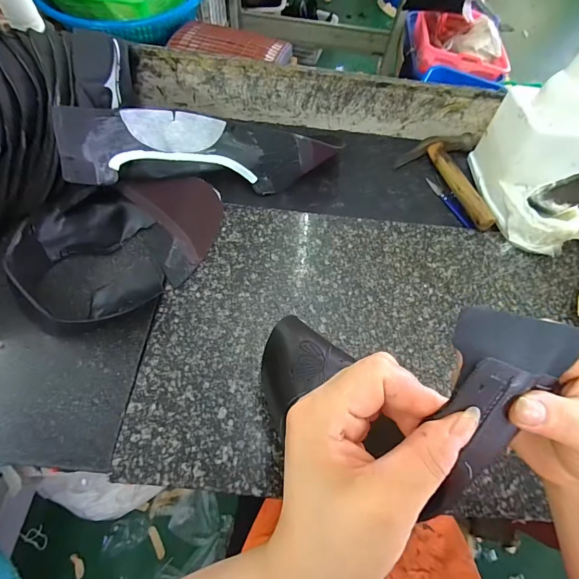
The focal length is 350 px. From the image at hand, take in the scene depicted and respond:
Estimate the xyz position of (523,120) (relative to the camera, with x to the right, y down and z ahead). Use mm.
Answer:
(303, -220, 458)

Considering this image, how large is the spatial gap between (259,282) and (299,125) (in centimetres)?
31.4

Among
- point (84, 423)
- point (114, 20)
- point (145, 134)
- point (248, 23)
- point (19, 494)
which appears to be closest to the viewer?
point (84, 423)

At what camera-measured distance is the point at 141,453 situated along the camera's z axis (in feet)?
1.128

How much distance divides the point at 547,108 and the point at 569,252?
193mm

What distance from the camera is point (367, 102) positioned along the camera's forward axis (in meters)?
0.550

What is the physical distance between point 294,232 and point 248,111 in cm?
25.3

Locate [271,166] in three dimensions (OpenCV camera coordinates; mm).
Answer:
(-26, -171, 492)

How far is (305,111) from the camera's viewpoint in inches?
22.58

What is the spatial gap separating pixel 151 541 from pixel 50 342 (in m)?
0.797

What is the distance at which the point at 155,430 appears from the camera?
1.162 feet

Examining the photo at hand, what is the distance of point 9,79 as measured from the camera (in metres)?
0.382

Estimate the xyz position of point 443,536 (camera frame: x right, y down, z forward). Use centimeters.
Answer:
(18.7, 30.0, 42.9)

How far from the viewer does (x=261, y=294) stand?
430 mm

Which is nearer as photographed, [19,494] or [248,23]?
[19,494]

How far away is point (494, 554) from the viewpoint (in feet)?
3.015

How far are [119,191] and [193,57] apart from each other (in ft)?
0.752

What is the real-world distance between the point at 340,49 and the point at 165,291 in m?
1.792

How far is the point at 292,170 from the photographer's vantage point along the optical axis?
1.656ft

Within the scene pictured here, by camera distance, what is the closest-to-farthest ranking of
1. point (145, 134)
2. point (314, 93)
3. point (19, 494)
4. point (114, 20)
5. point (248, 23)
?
point (145, 134) → point (314, 93) → point (19, 494) → point (114, 20) → point (248, 23)

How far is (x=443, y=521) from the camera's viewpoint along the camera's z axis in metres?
0.442

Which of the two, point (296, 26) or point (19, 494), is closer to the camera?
point (19, 494)

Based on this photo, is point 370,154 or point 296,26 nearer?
point 370,154
